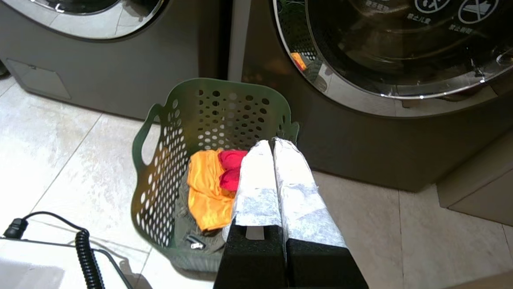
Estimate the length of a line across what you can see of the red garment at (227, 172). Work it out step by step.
Real size ≈ 10.0 cm
Endpoints: (223, 188), (234, 150)
Apparent size = sqrt((234 - 223)^2 + (188 - 150)^2) = 40 px
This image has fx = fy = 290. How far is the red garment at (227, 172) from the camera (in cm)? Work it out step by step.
Distance from the camera = focal length * real size / apparent size = 290 * 10.0 / 40 = 72.5 cm
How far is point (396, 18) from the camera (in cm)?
49.3
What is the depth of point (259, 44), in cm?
61.0
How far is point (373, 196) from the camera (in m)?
0.88
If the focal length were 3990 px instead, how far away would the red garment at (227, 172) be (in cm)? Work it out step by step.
Distance from the camera = focal length * real size / apparent size = 3990 * 10.0 / 40 = 997.5 cm
